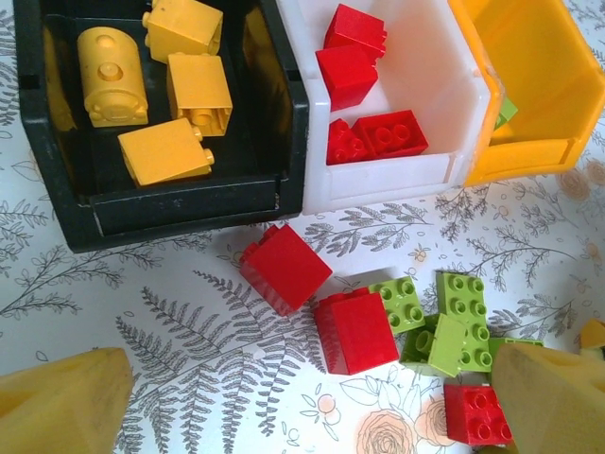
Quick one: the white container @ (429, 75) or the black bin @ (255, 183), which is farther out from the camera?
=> white container
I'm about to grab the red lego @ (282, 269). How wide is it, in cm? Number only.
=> 4.0
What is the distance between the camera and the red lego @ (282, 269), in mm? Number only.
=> 199
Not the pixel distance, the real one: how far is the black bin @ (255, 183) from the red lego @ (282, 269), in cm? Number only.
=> 4.8
